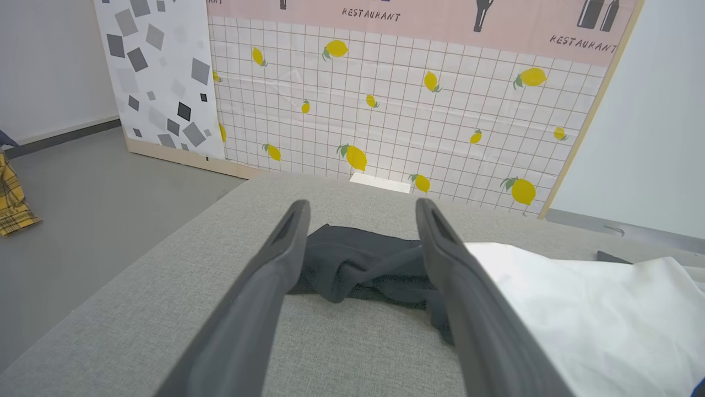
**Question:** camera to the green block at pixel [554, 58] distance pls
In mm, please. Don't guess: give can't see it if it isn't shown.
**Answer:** can't see it

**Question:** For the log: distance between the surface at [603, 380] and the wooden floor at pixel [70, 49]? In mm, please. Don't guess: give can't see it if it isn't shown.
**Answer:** can't see it

